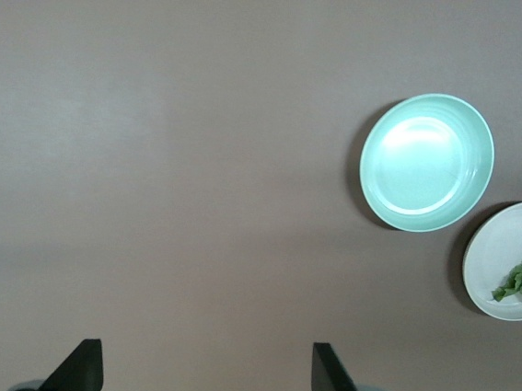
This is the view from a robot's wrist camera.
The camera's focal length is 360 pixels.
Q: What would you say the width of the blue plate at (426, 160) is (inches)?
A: 7.7
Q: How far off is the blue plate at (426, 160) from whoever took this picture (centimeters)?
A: 53.2
